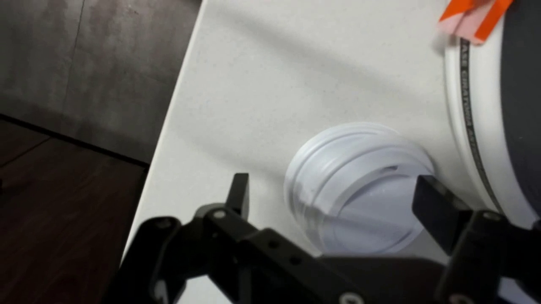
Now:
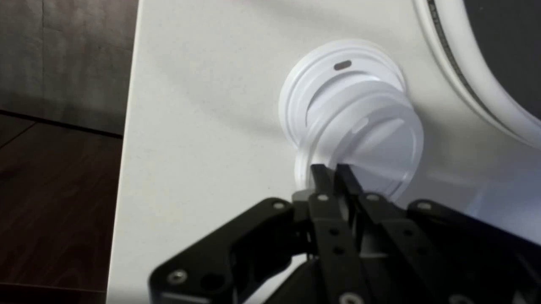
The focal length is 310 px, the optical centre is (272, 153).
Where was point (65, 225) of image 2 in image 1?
[60, 252]
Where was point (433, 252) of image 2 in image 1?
on the gripper
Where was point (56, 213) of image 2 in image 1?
[53, 237]
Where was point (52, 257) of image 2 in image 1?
[40, 287]
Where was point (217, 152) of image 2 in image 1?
hidden
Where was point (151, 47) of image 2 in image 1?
[179, 135]
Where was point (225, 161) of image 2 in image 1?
hidden
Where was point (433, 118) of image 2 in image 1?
hidden
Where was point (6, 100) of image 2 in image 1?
[26, 112]
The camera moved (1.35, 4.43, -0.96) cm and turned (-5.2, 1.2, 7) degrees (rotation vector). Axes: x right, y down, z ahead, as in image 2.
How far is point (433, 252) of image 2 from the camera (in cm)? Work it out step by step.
Match in image 1: it moves with the camera, so can't triangulate
Depth by eye ~ 8.9 cm
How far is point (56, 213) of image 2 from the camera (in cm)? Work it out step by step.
Match in image 1: (53, 237)
Lens distortion: small
Corrected for the turn = (53, 237) rotated by (5.2, -1.2, -7) degrees = (59, 234)
Disparity in y = 234 - 213 = 21 px
Pixels from centre = 234 - 153 = 81 px
Depth = (focal length * move down - pixels from centre * move ahead) / disparity = (310 * 4.43 - 81 * (-0.96)) / 21 = (1373.3 - (-77.76)) / 21 = 1451.06 / 21 = 69.1 cm
